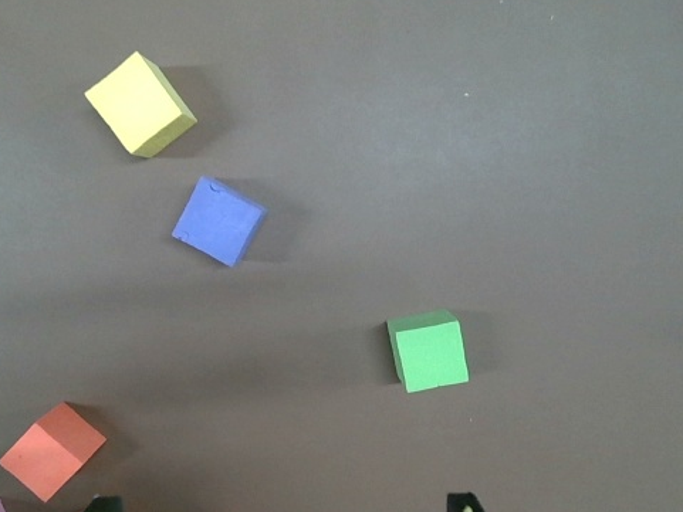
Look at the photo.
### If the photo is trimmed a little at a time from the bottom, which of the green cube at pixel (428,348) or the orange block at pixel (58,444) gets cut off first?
the orange block

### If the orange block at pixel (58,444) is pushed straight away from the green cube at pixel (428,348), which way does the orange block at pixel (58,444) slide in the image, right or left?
left

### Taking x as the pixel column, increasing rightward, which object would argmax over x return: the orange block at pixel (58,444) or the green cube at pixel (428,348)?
the green cube

